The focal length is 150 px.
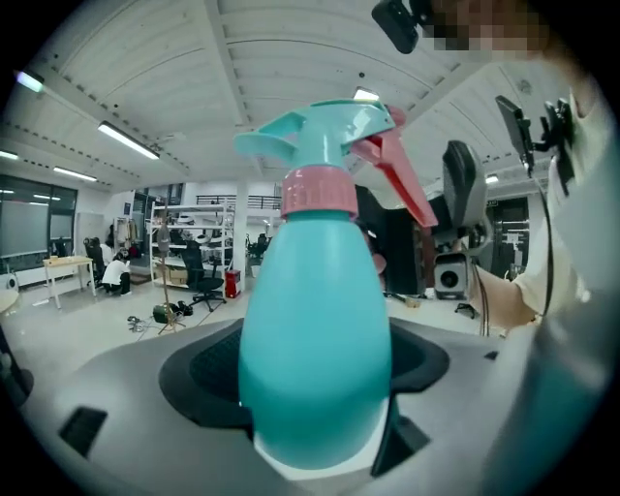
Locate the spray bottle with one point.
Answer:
(315,339)

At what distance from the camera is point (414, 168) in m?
2.60

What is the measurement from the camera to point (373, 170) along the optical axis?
294.7 centimetres
